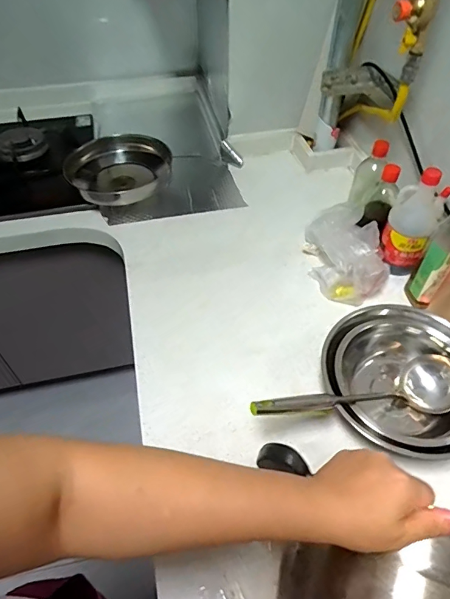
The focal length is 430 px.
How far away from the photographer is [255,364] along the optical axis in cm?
70.5

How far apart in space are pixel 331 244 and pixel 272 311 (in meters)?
0.159

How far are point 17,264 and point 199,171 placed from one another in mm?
516

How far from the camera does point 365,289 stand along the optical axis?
0.749m

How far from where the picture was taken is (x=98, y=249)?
3.293 ft

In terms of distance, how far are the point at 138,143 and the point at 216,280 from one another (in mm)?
458

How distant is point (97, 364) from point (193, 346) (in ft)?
2.565

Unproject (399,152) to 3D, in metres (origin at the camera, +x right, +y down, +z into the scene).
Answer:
(0.342, -0.287, 0.840)

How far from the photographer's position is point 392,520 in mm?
323

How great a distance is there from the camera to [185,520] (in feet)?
1.011

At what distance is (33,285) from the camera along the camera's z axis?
1162 millimetres

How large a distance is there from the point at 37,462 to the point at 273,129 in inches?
38.98

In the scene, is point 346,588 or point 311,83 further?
point 311,83

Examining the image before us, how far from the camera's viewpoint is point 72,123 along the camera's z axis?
1352 mm

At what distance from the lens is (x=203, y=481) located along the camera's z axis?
33.0 centimetres

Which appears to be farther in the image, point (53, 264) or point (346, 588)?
point (53, 264)

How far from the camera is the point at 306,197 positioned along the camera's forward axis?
107.9 cm

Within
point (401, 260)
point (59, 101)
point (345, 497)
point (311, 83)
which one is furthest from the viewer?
point (59, 101)

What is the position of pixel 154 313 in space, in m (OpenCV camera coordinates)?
(-0.128, 0.026, 0.781)

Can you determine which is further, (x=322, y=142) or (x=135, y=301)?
(x=322, y=142)

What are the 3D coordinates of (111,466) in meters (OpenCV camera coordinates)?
(-0.081, 0.119, 0.305)

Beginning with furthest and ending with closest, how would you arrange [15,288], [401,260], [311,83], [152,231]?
[15,288] → [311,83] → [152,231] → [401,260]

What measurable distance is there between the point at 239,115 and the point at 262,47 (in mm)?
149
